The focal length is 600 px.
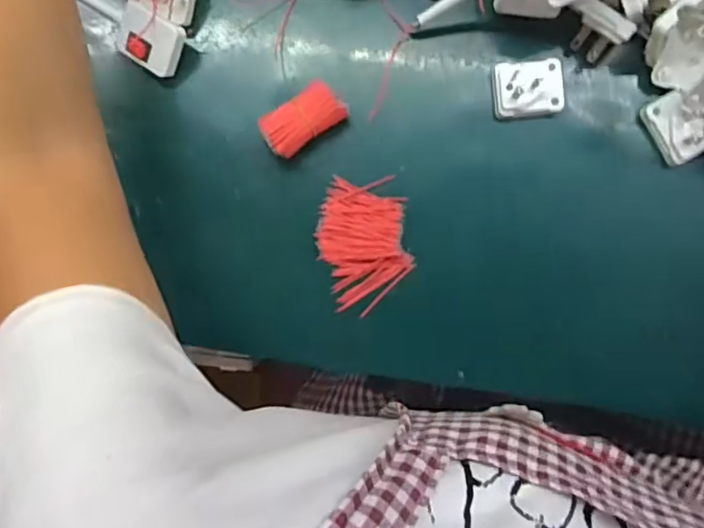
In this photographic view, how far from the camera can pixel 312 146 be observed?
44.8cm

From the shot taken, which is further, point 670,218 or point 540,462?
point 670,218

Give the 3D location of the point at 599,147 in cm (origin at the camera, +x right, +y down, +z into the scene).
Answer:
(18.0, -8.5, 43.8)

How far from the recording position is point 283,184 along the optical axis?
450mm

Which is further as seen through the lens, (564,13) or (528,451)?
(564,13)

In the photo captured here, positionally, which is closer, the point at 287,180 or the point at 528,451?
the point at 528,451

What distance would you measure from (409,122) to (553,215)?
12.7cm

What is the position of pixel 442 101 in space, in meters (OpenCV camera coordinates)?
(0.067, -0.120, 0.443)

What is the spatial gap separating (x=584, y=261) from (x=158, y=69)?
342mm

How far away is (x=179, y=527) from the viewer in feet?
0.664

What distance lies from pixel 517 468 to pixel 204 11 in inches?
15.10

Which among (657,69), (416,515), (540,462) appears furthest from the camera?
(657,69)

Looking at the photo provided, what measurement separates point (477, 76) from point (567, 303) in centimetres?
18.0

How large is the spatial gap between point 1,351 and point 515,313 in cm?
33.4

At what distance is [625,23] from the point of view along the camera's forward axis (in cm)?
39.7

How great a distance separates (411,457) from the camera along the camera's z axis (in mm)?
280

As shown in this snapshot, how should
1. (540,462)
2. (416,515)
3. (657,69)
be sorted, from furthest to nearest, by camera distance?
1. (657,69)
2. (540,462)
3. (416,515)

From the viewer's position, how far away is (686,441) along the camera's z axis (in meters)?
0.509

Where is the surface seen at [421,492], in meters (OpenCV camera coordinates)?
(0.030, 0.099, 0.261)

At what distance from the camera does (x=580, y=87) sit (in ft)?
1.449

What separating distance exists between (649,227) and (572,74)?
0.413 ft

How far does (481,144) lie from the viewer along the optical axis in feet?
1.450

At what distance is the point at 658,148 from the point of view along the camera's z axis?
16.92 inches
